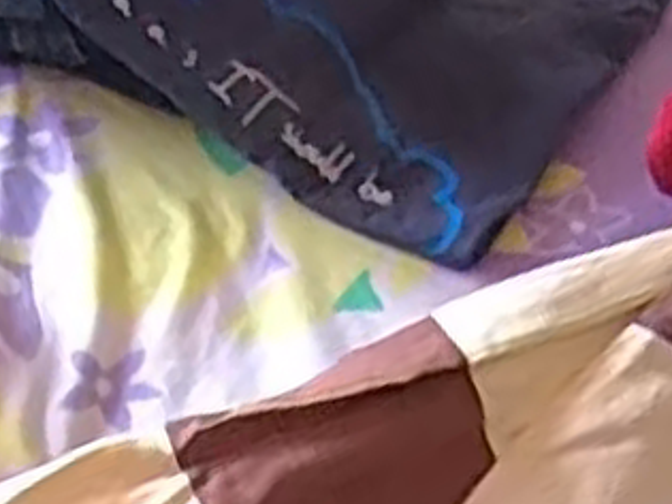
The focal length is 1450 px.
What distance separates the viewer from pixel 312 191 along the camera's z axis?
2.107 ft

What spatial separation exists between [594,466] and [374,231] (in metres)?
0.196

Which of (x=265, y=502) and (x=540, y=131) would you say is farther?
(x=540, y=131)

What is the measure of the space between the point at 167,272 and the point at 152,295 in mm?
14

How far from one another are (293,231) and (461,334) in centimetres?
17.1

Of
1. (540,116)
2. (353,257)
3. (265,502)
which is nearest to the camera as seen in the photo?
(265,502)

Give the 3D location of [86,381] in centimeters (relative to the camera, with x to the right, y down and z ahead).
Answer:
(-9.8, 5.0, 57.1)

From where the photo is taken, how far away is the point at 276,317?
1.985 ft

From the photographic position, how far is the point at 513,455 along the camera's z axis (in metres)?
0.473

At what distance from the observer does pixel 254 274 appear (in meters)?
0.619

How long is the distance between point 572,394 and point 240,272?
0.618 feet

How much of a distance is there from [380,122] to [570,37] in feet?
0.401

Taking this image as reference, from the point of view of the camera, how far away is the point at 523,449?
47.2cm

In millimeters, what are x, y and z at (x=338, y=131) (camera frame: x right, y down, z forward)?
(1, -55, 657)

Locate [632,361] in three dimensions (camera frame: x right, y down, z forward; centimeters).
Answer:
(9.7, 3.6, 47.8)

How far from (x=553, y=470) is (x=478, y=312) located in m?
0.056

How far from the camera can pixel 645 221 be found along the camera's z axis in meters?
0.660

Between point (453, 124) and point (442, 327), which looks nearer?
point (442, 327)

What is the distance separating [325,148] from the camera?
649 millimetres

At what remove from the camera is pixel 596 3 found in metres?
0.738

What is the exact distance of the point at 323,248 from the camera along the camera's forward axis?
0.629m

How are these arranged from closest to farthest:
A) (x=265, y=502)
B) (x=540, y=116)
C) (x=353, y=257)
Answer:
(x=265, y=502)
(x=353, y=257)
(x=540, y=116)

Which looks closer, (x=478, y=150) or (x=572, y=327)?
(x=572, y=327)
